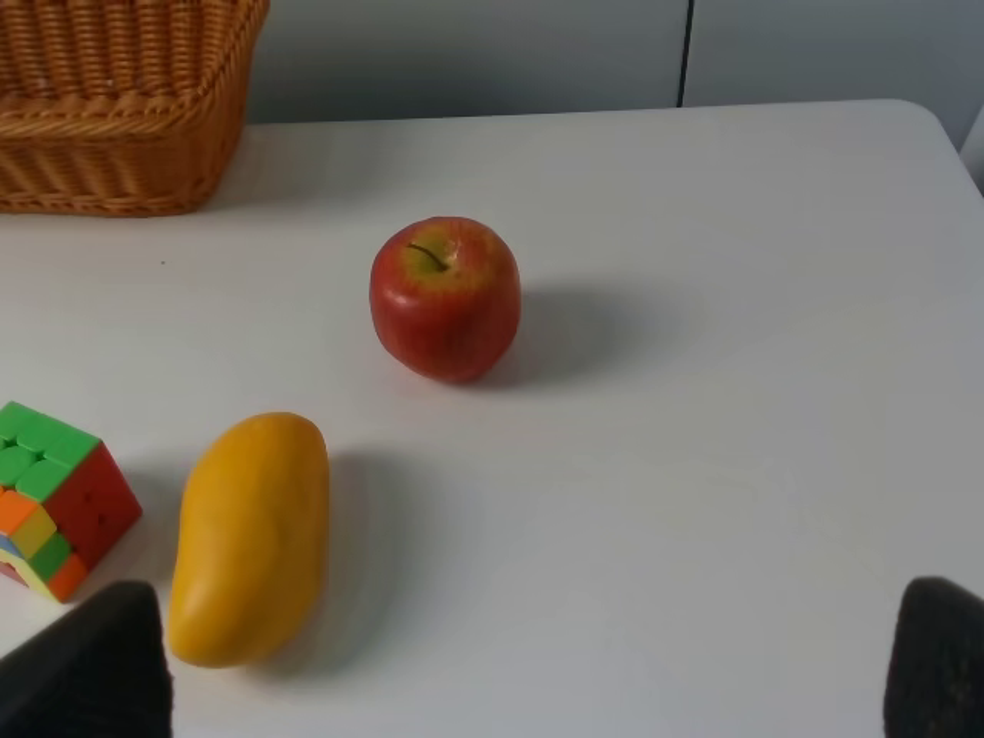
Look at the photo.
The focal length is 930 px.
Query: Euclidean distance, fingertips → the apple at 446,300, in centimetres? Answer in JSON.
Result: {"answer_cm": 33.6}
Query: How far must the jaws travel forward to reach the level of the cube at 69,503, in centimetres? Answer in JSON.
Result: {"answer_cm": 25.5}
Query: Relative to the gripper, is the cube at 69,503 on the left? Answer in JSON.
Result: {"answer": true}
